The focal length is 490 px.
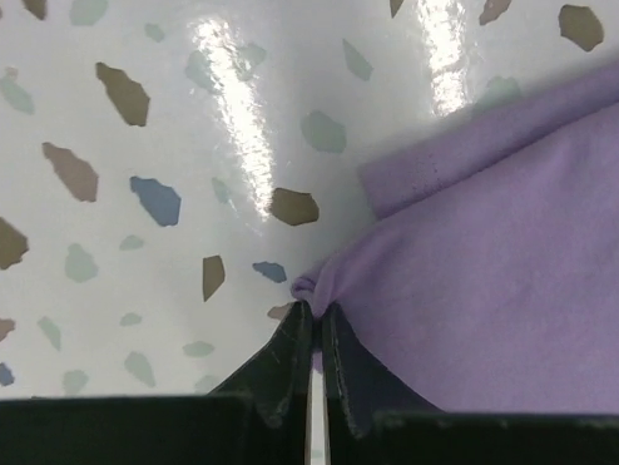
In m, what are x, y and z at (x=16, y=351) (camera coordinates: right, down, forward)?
(-0.111, 0.045, 0.186)

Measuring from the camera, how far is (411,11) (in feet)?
0.42

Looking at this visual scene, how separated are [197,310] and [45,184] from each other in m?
0.06

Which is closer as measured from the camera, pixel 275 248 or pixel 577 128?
pixel 577 128

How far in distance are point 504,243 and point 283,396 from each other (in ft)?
0.29

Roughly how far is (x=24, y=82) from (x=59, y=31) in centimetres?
1.9

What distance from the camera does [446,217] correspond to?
0.14 meters

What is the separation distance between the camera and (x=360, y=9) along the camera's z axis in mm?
128

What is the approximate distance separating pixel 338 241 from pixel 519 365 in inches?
2.89

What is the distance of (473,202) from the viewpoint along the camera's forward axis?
13.7cm

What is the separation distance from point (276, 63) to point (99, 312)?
0.350ft

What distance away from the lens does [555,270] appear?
14.4 centimetres

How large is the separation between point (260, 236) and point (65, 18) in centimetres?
7.9

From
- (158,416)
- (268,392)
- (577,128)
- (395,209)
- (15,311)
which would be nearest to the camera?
(158,416)

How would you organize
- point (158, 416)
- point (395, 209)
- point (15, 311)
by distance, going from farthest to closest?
point (15, 311), point (395, 209), point (158, 416)

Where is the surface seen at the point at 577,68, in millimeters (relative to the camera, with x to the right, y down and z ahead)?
(71, -43, 130)

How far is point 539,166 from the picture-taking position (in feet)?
0.43

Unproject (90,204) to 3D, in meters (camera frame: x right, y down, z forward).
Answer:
(-0.069, -0.009, 0.157)

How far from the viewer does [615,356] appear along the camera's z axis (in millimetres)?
155

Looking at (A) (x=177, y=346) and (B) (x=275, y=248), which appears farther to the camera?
(A) (x=177, y=346)

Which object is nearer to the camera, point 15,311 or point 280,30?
point 280,30

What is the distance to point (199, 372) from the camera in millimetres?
184

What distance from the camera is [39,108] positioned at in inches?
5.68
